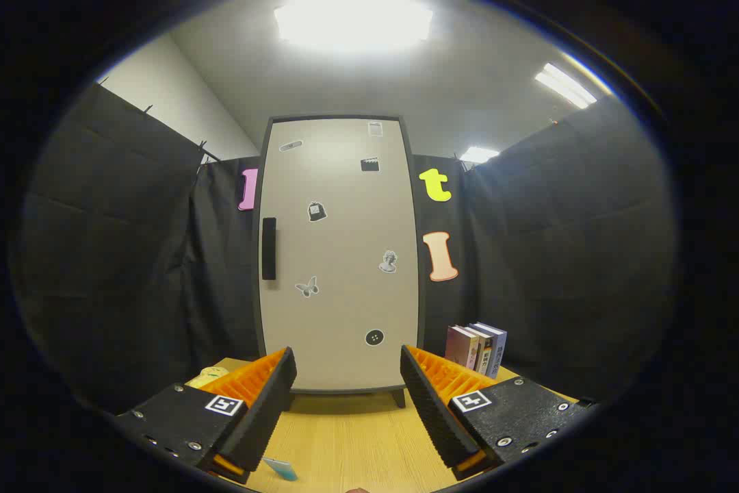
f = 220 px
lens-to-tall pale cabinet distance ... 17 inches
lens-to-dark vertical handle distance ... 17 inches
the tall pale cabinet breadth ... 13 inches
